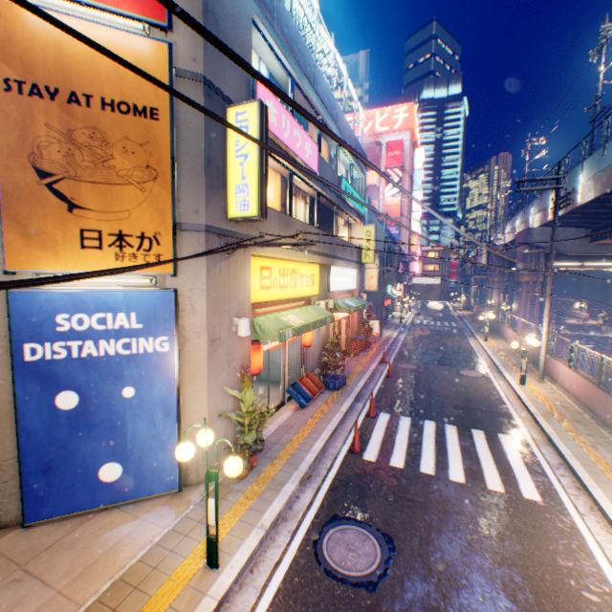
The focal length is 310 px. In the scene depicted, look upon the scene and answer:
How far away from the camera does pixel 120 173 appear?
224 inches

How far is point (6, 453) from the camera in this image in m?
5.59

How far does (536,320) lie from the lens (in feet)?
87.6

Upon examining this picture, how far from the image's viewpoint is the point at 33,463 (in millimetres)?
5590

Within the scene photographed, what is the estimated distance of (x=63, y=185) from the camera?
17.7 feet

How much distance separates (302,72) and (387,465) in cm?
1284

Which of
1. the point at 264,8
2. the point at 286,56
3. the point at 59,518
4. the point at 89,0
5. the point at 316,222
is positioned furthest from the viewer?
the point at 316,222

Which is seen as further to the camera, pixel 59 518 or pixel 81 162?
pixel 59 518

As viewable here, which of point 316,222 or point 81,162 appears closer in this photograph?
point 81,162

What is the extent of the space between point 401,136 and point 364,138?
6011 millimetres

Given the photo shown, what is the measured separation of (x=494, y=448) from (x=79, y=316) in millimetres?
11079

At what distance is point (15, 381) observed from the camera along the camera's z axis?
5.38 m

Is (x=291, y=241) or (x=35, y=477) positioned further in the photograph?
(x=291, y=241)

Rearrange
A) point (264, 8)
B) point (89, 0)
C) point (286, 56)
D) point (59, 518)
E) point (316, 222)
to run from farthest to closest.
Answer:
point (316, 222), point (286, 56), point (264, 8), point (59, 518), point (89, 0)

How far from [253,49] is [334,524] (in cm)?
1238

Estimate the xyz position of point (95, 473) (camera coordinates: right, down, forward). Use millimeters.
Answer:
(-4121, 3280, 5980)

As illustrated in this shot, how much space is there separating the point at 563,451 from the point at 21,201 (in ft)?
45.3

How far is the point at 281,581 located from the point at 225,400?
12.1 ft

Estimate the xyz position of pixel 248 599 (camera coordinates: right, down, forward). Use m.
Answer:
(-0.89, 4.49, 4.69)

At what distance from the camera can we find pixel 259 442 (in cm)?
817

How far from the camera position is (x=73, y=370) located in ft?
18.7

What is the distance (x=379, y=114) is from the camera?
2008 inches

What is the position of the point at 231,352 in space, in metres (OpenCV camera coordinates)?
(-1.85, 1.16, 7.65)
